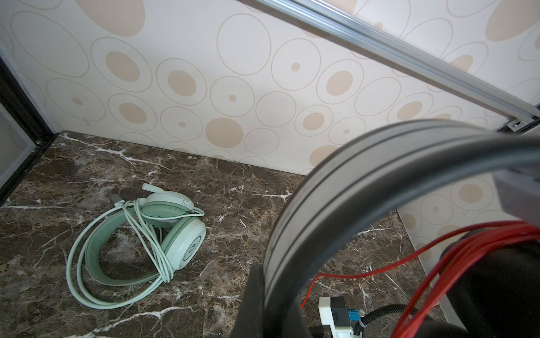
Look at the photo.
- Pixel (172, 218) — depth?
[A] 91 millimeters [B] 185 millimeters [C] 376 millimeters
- C
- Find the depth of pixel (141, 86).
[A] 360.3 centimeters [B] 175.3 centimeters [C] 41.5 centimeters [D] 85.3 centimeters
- C
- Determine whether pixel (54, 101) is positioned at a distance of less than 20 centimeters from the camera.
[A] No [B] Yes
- A
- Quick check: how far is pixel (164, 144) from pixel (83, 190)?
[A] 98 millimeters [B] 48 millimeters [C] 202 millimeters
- C
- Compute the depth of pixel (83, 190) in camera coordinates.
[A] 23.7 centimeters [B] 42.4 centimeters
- B
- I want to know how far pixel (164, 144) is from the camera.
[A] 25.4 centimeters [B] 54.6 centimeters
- B
